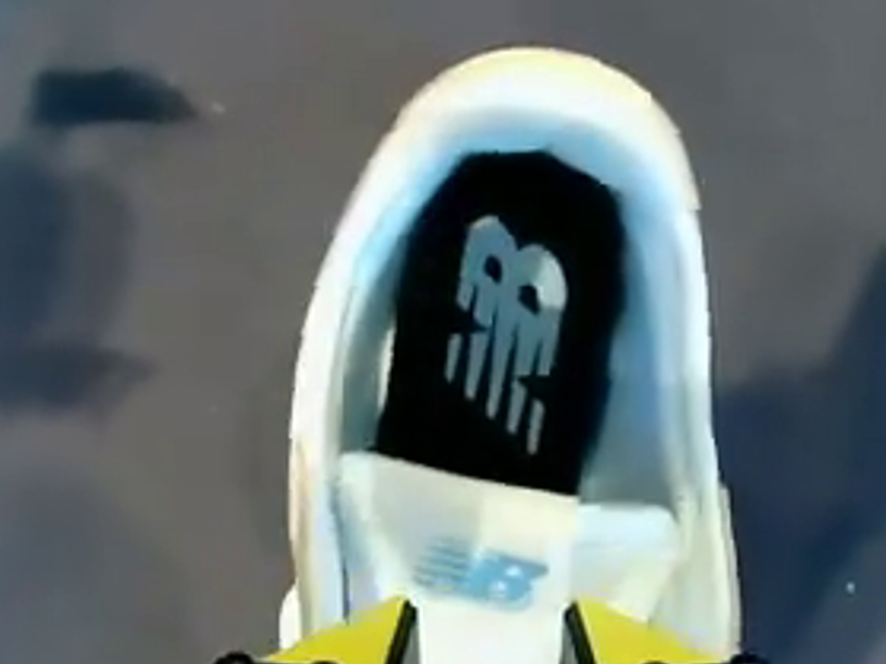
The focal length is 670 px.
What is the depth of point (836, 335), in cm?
22.7
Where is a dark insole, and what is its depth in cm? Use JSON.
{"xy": [516, 255], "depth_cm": 17.3}
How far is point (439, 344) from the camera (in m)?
0.17
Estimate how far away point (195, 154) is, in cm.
21.0
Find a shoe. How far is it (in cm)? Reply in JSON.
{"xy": [500, 382], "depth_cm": 17.6}
